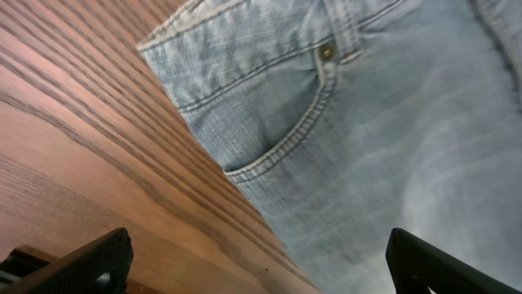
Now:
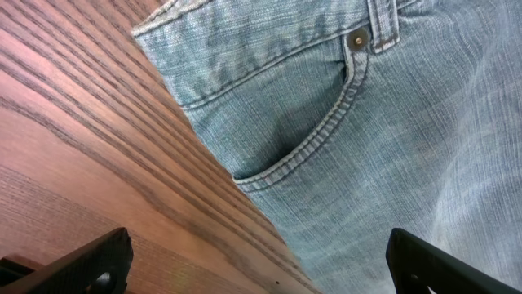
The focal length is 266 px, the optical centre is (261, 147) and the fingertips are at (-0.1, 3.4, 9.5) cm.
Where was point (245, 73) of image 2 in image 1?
[233, 81]
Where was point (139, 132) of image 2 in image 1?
[141, 132]
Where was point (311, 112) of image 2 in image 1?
[291, 113]
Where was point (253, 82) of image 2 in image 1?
[239, 88]
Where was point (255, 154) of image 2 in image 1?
[242, 149]
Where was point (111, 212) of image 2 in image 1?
[115, 205]
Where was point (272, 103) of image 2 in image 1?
[256, 105]
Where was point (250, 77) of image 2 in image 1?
[237, 84]
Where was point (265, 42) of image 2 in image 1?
[248, 55]
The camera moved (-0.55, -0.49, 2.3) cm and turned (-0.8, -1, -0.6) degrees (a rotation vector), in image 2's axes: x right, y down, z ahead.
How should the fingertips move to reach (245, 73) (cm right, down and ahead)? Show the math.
Same point in image 1: (233, 81)
Lens distortion: small
Without the rotation = (233, 81) rotated by (0.8, 1, 0.6) degrees = (238, 77)
Parallax in x = 238 - 245 = -7 px, too small to triangulate
Estimated depth ≈ 13.7 cm
Right of the camera = (x - centre x) × depth / focal length = (245 - 261) × 13.7 / 266 = -0.8 cm
Down from the camera = (y - centre y) × depth / focal length = (73 - 147) × 13.7 / 266 = -3.8 cm
Offset = (right, down, depth) - fingertips = (-0.8, -3.8, 13.7) - (-0.1, 3.4, 9.5) = (-0.7, -7.2, 4.2) cm
Between the fingers? no
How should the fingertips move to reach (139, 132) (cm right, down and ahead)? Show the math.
Same point in image 1: (141, 132)
Lens distortion: small
Without the rotation = (141, 132) rotated by (0.8, 1, 0.6) degrees = (147, 127)
Parallax in x = 147 - 139 = 8 px, too small to triangulate
Estimated depth ≈ 15.8 cm
Right of the camera = (x - centre x) × depth / focal length = (139 - 261) × 15.8 / 266 = -7.2 cm
Down from the camera = (y - centre y) × depth / focal length = (132 - 147) × 15.8 / 266 = -0.9 cm
Offset = (right, down, depth) - fingertips = (-7.2, -0.9, 15.8) - (-0.1, 3.4, 9.5) = (-7.1, -4.3, 6.3) cm
Between the fingers? no
